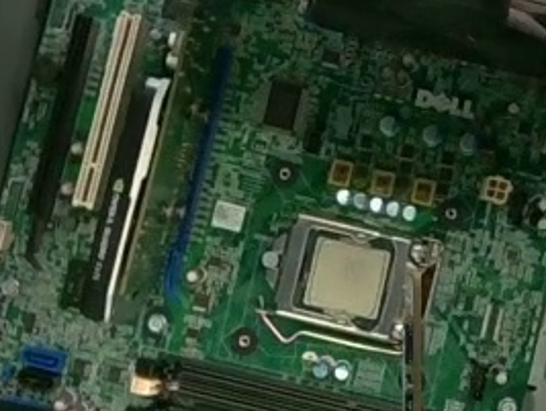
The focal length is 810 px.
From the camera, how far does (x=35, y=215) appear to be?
36.0 centimetres

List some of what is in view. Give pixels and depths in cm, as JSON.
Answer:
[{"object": "processor", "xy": [336, 270], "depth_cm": 34.9}]

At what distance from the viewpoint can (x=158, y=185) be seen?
29.9 cm

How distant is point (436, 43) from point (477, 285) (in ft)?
0.368

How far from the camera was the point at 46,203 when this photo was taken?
35.9 cm

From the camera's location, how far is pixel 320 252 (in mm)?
350

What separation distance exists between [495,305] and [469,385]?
36mm

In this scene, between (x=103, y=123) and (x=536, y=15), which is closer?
(x=536, y=15)

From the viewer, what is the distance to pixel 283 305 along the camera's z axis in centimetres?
35.2

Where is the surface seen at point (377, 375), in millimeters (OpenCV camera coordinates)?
(46, 74, 353)

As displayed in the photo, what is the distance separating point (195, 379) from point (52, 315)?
6.9 cm

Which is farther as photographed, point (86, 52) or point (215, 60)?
point (86, 52)

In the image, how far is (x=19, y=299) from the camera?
14.46 inches

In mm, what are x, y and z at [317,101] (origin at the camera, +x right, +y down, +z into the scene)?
(20, -46, 356)

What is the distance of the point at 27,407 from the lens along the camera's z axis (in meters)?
0.356

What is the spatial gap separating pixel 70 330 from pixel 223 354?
0.068 m

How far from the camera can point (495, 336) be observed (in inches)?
13.70
